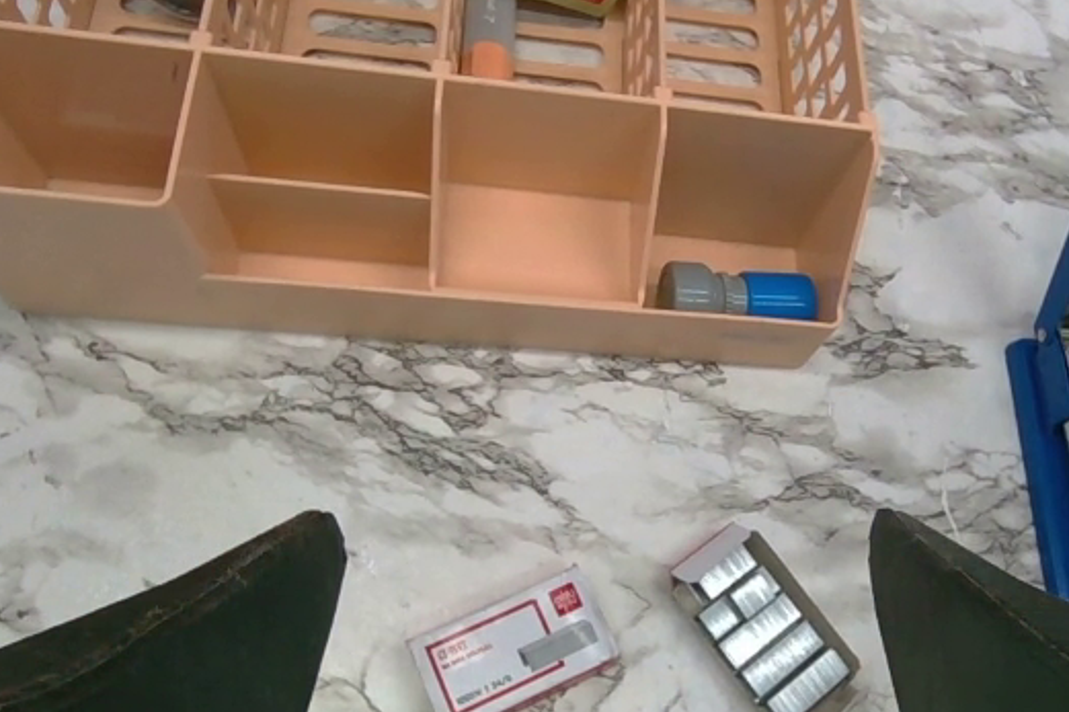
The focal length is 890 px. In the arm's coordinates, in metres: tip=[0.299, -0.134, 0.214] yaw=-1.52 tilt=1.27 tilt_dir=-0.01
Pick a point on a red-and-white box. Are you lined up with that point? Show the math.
Red-and-white box: pixel (532, 643)
Spot straight below the gripper: (522, 668)
Gap right in the picture ≈ 0.003 m
Gap up in the picture ≈ 0.009 m
Picture right, in the arm's axes = (cos(yaw), sin(yaw)) = (cos(-1.52), sin(-1.52)) = (0.051, -0.999)
Picture up, in the arm's axes = (-sin(yaw), cos(yaw)) = (0.999, 0.051)
Move = gap right × picture right + gap up × picture up = 0.003 × (0.051, -0.999) + 0.009 × (0.999, 0.051) = (0.009, -0.003) m
Target = tip + move = (0.299, -0.134) + (0.009, -0.003) = (0.308, -0.137) m
Distance to move = √(0.009² + (-0.003)²) = 0.009 m
Lined up (within 0.02 m)? 0.009 < 0.02, so yes
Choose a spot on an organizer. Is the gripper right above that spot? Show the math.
Organizer: pixel (429, 232)
Spot straight below the gripper: (522, 668)
Gap right in the picture ≈ -0.045 m
Gap up in the picture ≈ 0.160 m
Picture right, in the arm's axes = (cos(yaw), sin(yaw)) = (cos(-1.52), sin(-1.52)) = (0.051, -0.999)
Picture up, in the arm's axes = (-sin(yaw), cos(yaw)) = (0.999, 0.051)
Move = gap right × picture right + gap up × picture up = -0.045 × (0.051, -0.999) + 0.160 × (0.999, 0.051) = (0.158, 0.053) m
Target = tip + move = (0.299, -0.134) + (0.158, 0.053) = (0.457, -0.081) m
Distance to move = √(0.158² + 0.053²) = 0.167 m
Lined up (within 0.02 m)? 0.167 ≥ 0.02, so no
